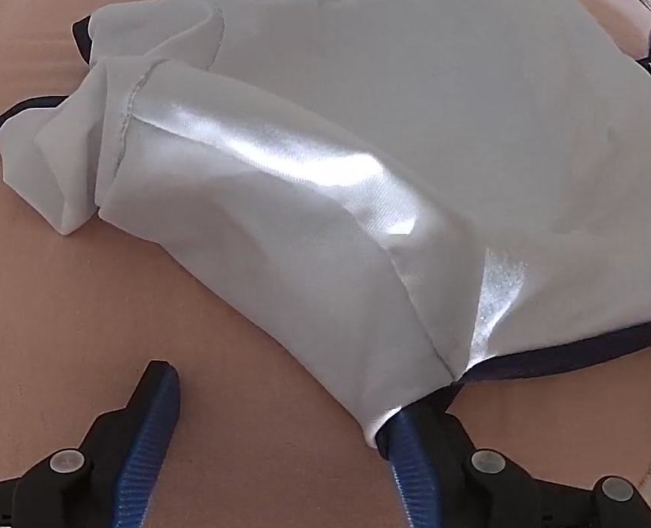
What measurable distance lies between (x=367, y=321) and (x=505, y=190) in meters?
0.09

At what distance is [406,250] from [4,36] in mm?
241

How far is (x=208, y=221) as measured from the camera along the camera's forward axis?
4.90 inches

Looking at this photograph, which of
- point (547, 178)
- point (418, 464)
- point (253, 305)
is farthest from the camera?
point (547, 178)

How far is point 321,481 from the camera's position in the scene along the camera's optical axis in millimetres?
114

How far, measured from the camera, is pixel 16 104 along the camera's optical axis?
0.15 meters

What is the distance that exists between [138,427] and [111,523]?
1.02 inches

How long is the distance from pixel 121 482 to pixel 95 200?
0.09m

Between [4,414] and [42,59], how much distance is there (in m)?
0.17

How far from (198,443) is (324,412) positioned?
1.39 inches

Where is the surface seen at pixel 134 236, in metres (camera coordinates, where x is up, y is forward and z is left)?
(0.009, 0.140, 0.061)

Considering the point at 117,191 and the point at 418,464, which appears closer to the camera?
the point at 418,464

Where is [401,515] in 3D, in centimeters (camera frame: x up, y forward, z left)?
(-6.9, 11.3, -2.2)

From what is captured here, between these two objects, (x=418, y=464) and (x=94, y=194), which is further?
(x=94, y=194)

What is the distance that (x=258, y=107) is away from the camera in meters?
0.11

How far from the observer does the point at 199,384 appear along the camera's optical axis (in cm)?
12.1

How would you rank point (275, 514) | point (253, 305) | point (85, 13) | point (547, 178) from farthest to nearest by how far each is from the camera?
1. point (85, 13)
2. point (547, 178)
3. point (253, 305)
4. point (275, 514)

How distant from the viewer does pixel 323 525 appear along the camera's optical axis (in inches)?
4.25

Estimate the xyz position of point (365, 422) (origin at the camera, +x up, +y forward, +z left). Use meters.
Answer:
(-0.040, 0.112, -0.011)

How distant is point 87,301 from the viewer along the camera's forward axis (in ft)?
0.41

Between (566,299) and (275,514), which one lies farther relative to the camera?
(566,299)

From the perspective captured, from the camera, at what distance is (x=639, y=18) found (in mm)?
495

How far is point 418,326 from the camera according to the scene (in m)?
0.11
